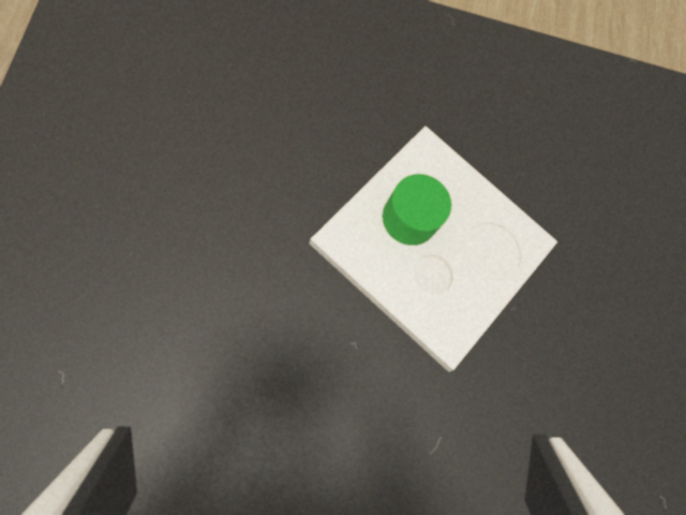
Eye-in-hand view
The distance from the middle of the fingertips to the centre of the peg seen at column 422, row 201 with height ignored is 0.190m.
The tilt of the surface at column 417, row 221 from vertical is 90 deg.
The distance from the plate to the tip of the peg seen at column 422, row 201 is 0.030m.
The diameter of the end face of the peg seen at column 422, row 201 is 0.041m.
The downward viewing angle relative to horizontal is 69 deg.
